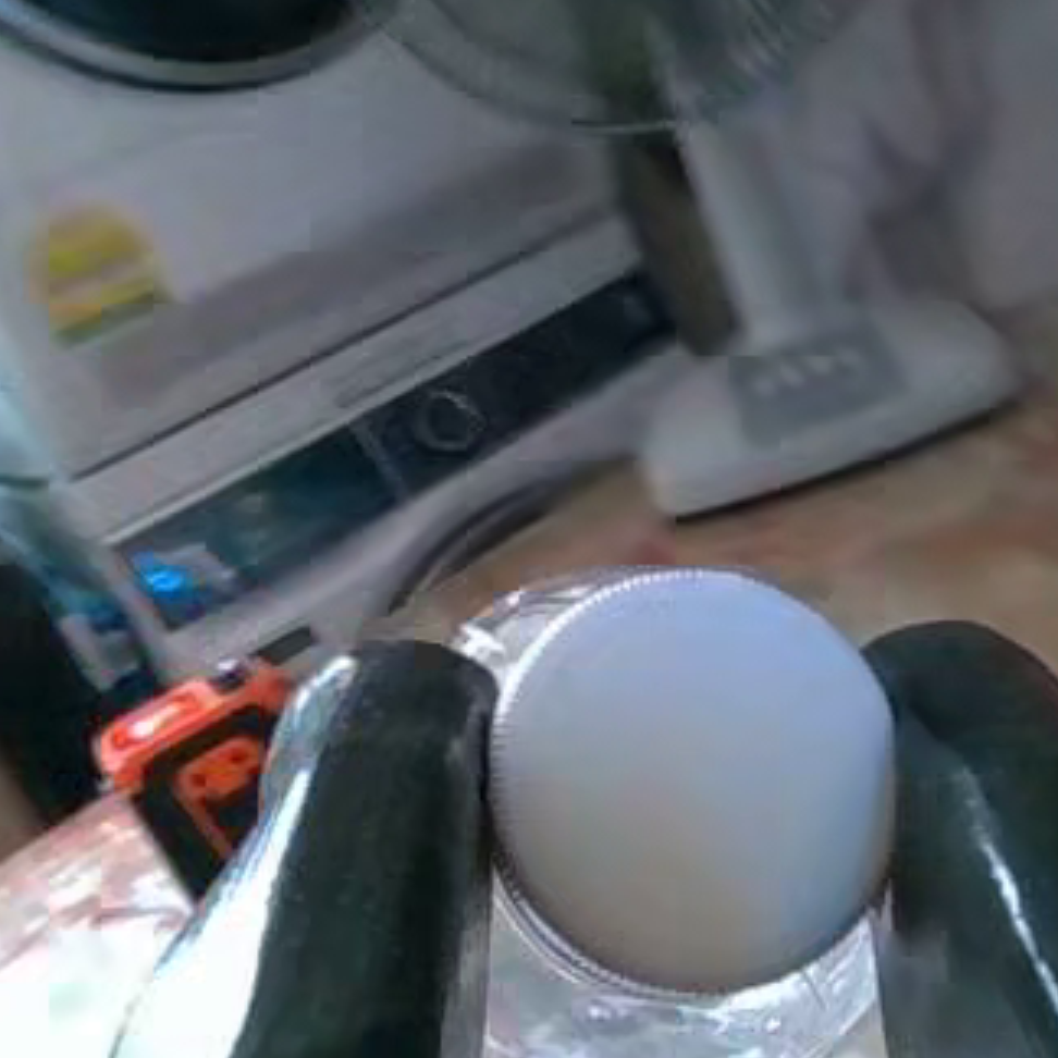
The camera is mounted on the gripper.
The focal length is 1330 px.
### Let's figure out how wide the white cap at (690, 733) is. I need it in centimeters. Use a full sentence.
The width across the white cap at (690, 733) works out to 2.6 cm.

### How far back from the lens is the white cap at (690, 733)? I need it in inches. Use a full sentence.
Measured from the camera, the white cap at (690, 733) is 3.5 in away.

